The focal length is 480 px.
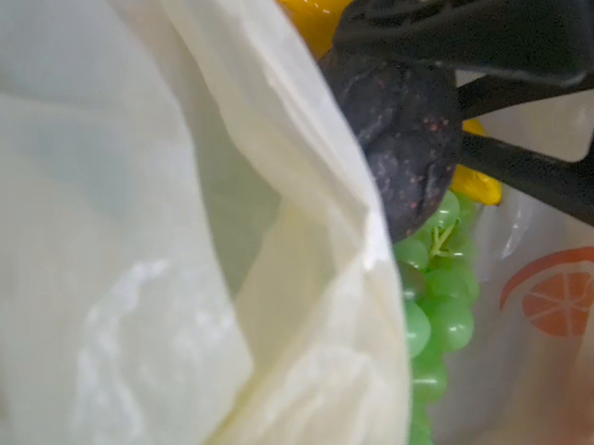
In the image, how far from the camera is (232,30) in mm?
56

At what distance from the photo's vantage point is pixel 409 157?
0.12 metres

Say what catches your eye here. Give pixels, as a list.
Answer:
- dark avocado [396, 149]

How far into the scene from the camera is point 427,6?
119 millimetres

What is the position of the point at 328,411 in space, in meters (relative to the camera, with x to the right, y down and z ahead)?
(0.003, 0.018, 0.048)

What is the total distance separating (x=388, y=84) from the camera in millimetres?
126

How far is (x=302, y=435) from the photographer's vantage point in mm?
47

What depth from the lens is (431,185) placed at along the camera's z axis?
13.2 cm

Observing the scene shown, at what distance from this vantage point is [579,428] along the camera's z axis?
0.530ft

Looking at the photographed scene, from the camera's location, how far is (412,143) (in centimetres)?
12.7
